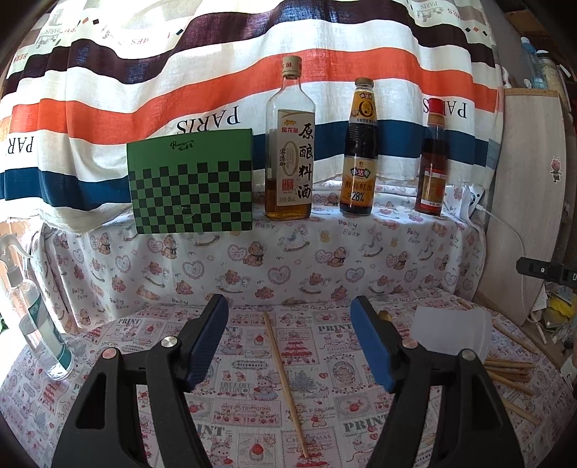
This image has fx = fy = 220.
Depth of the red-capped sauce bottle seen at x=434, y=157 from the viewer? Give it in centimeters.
It's 35.5 cm away.
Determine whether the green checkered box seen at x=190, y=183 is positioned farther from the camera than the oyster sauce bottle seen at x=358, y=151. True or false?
False
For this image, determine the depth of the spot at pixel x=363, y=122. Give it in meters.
Close to 0.306 m.
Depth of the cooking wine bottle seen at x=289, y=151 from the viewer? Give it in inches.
It's about 11.4 in away.
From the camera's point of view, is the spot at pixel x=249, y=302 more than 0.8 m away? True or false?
False
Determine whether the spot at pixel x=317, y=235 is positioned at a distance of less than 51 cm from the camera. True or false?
True
